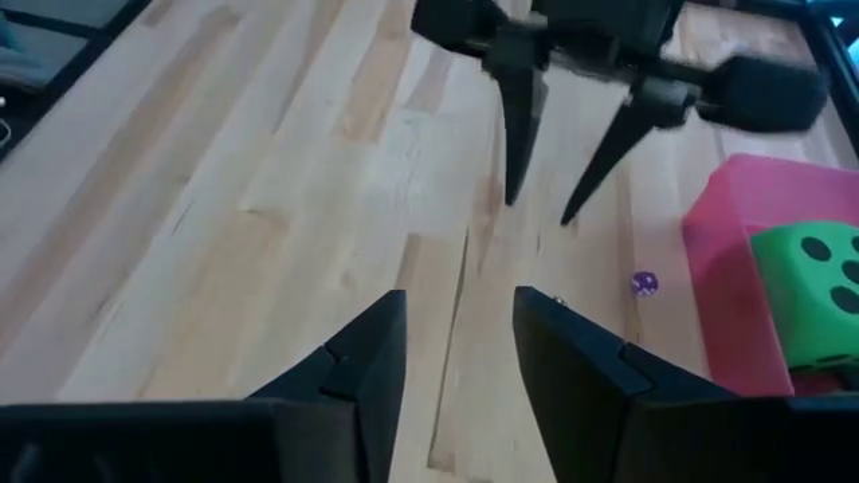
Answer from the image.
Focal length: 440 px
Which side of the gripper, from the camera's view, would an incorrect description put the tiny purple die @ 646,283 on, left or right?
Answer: left
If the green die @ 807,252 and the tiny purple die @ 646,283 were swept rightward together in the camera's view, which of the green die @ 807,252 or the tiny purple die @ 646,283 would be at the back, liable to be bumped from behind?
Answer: the tiny purple die
